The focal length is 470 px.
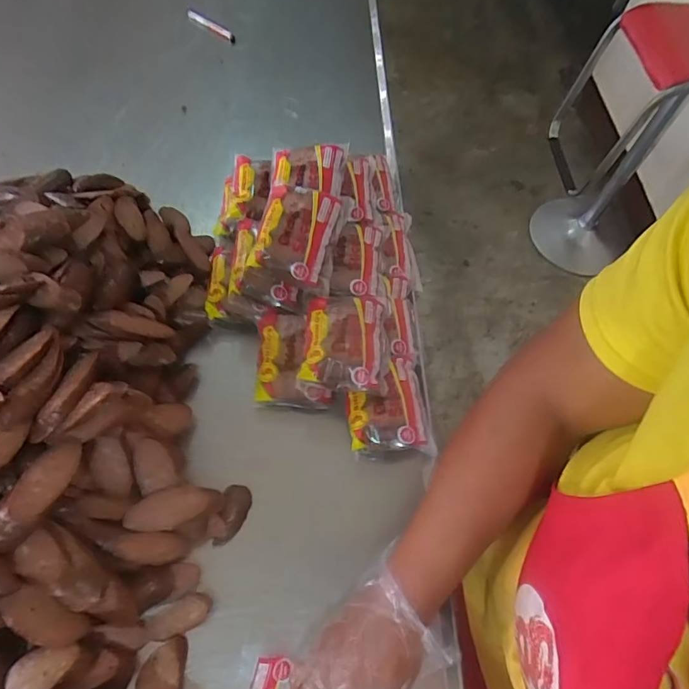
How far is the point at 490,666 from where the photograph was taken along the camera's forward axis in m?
0.56

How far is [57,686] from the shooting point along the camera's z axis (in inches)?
17.68

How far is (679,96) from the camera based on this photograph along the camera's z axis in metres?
1.32

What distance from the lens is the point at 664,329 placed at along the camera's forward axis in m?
0.30

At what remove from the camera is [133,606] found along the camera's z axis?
0.49 meters

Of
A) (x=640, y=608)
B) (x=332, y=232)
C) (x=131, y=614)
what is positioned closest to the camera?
(x=640, y=608)

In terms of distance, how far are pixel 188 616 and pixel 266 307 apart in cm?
38.2

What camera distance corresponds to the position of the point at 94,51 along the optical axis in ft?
4.10

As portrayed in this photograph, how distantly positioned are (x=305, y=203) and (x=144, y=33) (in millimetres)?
866

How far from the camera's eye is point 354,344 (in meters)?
0.60

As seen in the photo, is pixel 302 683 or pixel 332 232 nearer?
pixel 302 683

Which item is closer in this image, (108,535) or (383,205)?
(108,535)

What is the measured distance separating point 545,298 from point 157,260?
4.825 feet

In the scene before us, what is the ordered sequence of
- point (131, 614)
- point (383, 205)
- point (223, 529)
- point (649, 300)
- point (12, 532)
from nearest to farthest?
point (649, 300)
point (12, 532)
point (131, 614)
point (223, 529)
point (383, 205)

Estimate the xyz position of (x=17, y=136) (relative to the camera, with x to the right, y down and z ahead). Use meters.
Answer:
(-1.061, -0.676, 1.544)

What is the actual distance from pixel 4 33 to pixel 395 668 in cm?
172.7

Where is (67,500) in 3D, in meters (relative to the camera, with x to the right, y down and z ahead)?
(-0.292, 0.164, 0.498)

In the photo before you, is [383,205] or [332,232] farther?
[383,205]

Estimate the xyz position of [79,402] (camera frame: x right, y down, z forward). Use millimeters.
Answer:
(-274, 60, 490)

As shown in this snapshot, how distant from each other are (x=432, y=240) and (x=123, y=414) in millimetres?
1600

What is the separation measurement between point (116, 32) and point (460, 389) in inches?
53.66

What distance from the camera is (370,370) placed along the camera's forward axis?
59.0 cm

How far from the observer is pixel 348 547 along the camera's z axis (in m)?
0.57
